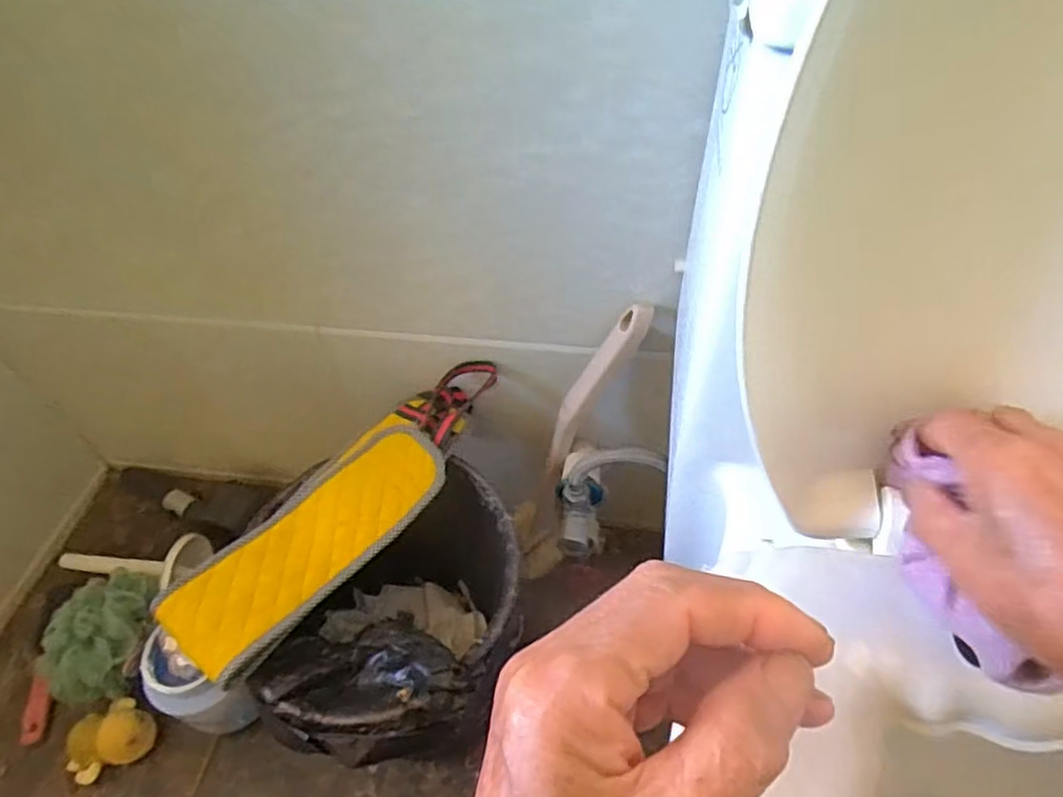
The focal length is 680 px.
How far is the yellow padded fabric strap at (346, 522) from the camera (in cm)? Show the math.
Edges: (178, 656), (497, 367)
True span ~ 37.6 cm
Span in the image = sqrt((497 - 178)**2 + (656 - 367)**2) = 430 px
Distance = focal length * true span / span in the image = 680 * 37.6 / 430 = 59.5 cm
